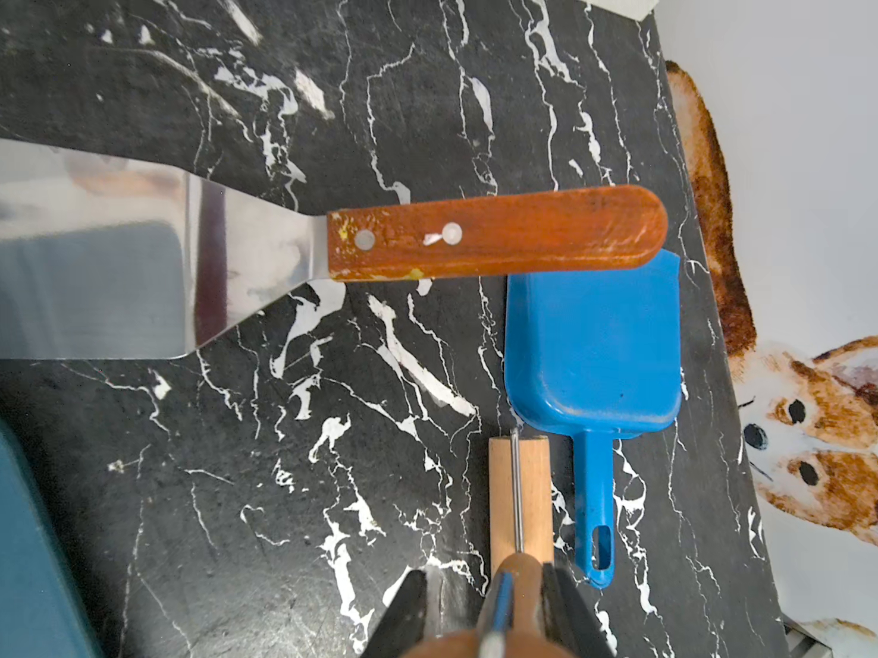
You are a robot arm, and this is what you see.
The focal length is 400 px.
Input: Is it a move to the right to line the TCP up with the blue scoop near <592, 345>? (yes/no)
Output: Yes
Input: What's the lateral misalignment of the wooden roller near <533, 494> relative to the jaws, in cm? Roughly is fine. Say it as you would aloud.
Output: Right by two centimetres
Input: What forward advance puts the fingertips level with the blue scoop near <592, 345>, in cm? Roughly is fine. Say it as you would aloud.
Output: Fourteen centimetres
